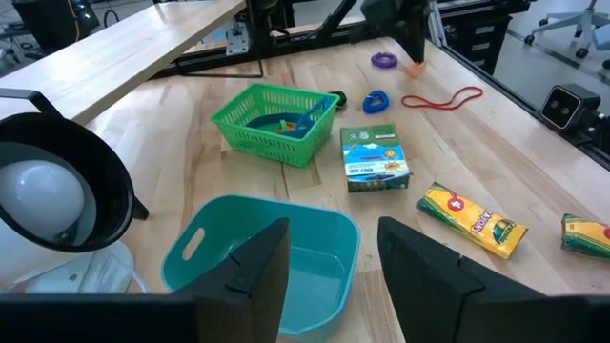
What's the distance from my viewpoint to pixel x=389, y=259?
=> 94 mm
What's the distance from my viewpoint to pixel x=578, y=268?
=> 270 mm
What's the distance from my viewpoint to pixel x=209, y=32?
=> 458 mm
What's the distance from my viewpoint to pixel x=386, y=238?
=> 96 mm
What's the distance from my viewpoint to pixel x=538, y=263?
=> 277 mm
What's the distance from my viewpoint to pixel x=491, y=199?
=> 336 mm
